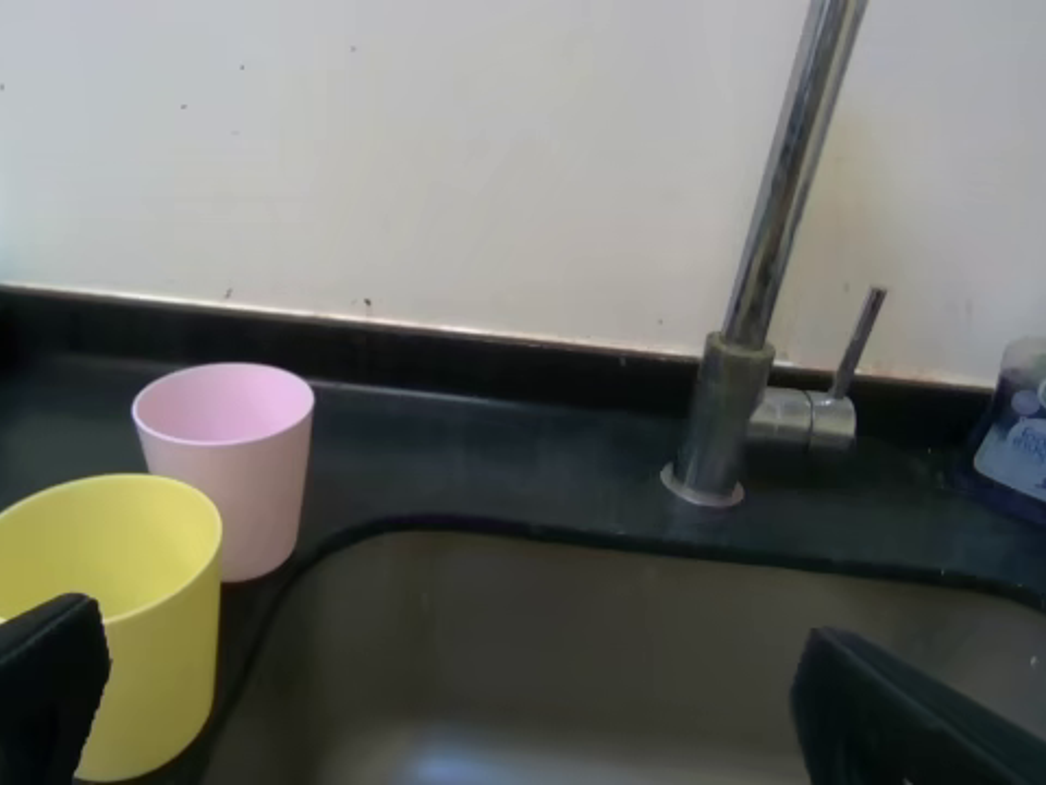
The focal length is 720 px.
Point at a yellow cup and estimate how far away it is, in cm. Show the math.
Pixel: (112, 537)
Edge pixels: (47, 490), (201, 726)
Apparent span = sqrt((201 - 47)**2 + (726 - 490)**2) = 282 px
True span ~ 9.7 cm
Distance from the camera = focal length * true span / apparent span = 720 * 9.7 / 282 = 24.8 cm
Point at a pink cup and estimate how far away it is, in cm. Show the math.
Pixel: (223, 415)
Edge pixels: (223, 365), (223, 578)
Apparent span = 578 - 365 = 213 px
True span ~ 9.9 cm
Distance from the camera = focal length * true span / apparent span = 720 * 9.9 / 213 = 33.5 cm
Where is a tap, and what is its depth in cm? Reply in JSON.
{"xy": [746, 413], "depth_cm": 38.1}
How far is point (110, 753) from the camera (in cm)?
22.4
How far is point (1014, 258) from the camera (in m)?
0.43
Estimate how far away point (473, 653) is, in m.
0.32
